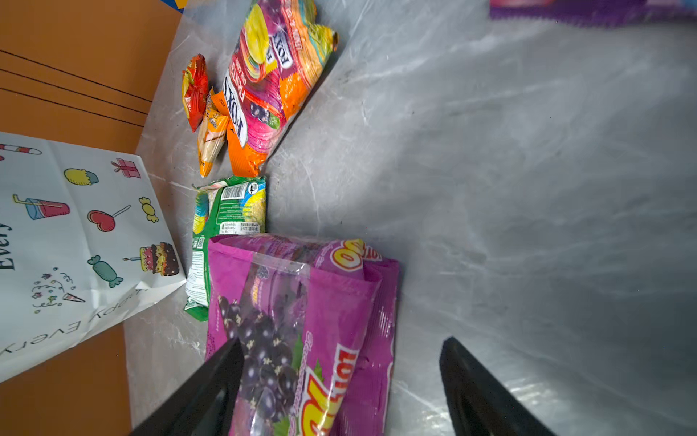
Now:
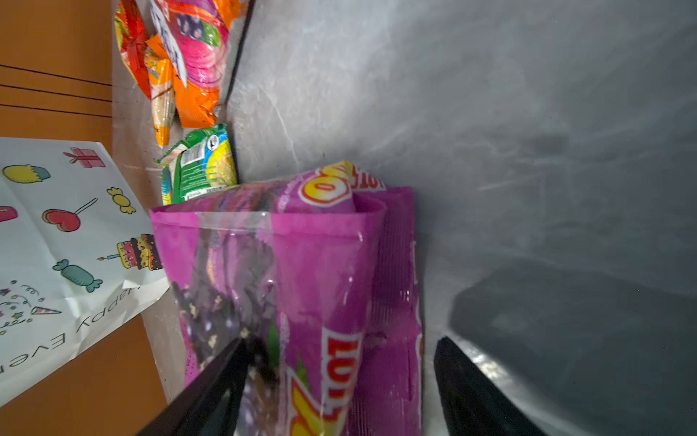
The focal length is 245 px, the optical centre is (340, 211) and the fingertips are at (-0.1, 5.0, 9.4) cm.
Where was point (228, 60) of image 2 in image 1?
[280, 136]
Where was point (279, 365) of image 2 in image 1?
[300, 365]
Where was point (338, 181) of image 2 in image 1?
[356, 255]
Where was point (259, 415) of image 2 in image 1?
[277, 401]
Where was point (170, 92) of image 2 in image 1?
[221, 138]
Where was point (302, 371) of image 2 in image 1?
[318, 370]
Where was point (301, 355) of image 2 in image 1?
[319, 359]
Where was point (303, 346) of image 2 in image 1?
[320, 354]
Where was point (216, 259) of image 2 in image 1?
[263, 287]
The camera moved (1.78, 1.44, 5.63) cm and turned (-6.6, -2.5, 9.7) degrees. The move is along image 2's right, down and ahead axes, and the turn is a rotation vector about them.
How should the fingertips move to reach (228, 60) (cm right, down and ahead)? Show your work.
Same point in image 1: (280, 136)
Lens distortion: small
Corrected for the turn = (280, 136) rotated by (6.6, 2.5, -9.7) degrees = (274, 116)
Disparity in y = 116 − 60 = 56 px
Pixels from centre = 116 − 211 = -95 px
Depth = (focal length × move down − pixels from centre × move ahead) ÷ disparity = (245 × 1.44 − (-95) × 5.63) ÷ 56 = (352.8 − (-534.85)) ÷ 56 = 887.65 ÷ 56 = 15.9 cm
Right of the camera ≈ -7.2 cm
Down from the camera ≈ -9.2 cm
Offset = (right, down, depth) − fingertips = (-7.2, -9.2, 15.9) − (-0.1, 5.0, 9.4) = (-7.1, -14.2, 6.5) cm
Between the fingers? no
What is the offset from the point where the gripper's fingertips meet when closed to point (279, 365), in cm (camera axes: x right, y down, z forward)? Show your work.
Same point in image 1: (300, 365)
Lens distortion: small
Corrected for the turn = (300, 365) rotated by (6.6, 2.5, -9.7) degrees = (335, 331)
Disparity in x = 335 − 279 = 56 px
Pixels from centre = 335 − 340 = -5 px
Depth = (focal length × move right − pixels from centre × move ahead) ÷ disparity = (245 × 1.78 − (-5) × 5.63) ÷ 56 = (436.1 − (-28.15)) ÷ 56 = 464.25 ÷ 56 = 8.3 cm
Right of the camera ≈ -2.0 cm
Down from the camera ≈ 4.9 cm
Offset = (right, down, depth) − fingertips = (-2.0, 4.9, 8.3) − (-0.1, 5.0, 9.4) = (-1.9, -0.1, -1.1) cm
Between the fingers? yes
